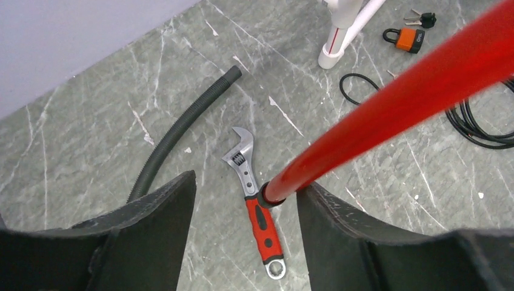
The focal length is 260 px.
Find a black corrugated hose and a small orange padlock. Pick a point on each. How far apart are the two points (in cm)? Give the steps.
Black corrugated hose: pixel (225, 81), depth ≈ 48.6 cm
Small orange padlock: pixel (407, 42), depth ≈ 49.8 cm
Offset in the image plane ≈ 35.6 cm
Depth offset = 49.8 - 48.6 = 1.2 cm
Straight-line distance = sqrt(offset in the image plane^2 + depth offset^2) = sqrt(35.6^2 + 1.2^2) = 35.6 cm
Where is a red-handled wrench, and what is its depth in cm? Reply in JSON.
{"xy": [238, 157], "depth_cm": 45.0}
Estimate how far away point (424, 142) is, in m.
0.461
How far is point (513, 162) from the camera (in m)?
0.447
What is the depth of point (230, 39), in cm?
53.4
